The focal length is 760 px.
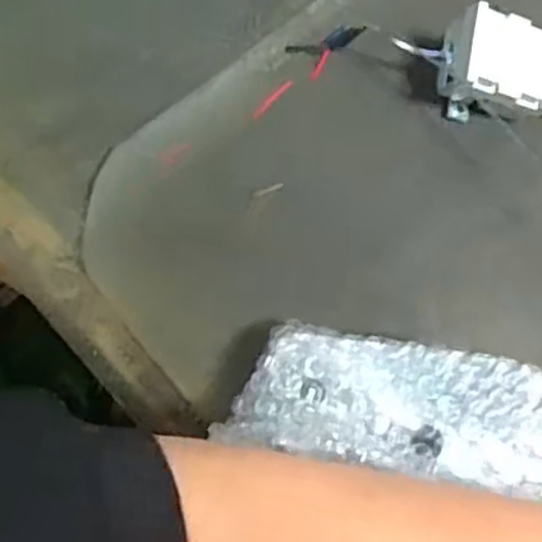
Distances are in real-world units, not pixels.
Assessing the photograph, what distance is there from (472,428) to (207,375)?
0.278 ft

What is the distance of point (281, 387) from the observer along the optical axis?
0.217 metres

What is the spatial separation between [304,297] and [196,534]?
121 mm

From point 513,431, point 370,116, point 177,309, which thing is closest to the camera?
point 513,431

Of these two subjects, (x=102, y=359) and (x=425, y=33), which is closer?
(x=102, y=359)

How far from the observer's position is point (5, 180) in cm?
28.4

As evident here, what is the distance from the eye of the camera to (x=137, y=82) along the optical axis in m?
0.284

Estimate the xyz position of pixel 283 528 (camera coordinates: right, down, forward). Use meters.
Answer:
(0.002, 0.047, 0.149)

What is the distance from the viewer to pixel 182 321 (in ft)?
0.830

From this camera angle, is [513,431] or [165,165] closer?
[513,431]

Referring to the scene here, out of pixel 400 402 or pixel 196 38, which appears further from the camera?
pixel 196 38

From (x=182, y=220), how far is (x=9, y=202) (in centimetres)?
6.9

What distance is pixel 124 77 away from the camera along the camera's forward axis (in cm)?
28.6

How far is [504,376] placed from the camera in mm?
215

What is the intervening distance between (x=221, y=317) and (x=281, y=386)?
0.148 ft

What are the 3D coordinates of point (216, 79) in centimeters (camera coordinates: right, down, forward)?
(-2.1, -7.4, 28.7)

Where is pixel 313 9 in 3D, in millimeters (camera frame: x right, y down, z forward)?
(17, -106, 296)

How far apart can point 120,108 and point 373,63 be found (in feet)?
0.326

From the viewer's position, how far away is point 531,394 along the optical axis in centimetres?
21.3

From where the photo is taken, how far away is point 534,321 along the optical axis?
25.2 cm

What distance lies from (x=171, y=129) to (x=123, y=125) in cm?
1.8

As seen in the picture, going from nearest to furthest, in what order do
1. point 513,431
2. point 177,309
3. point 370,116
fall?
point 513,431
point 177,309
point 370,116

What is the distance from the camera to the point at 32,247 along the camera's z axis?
0.890 feet
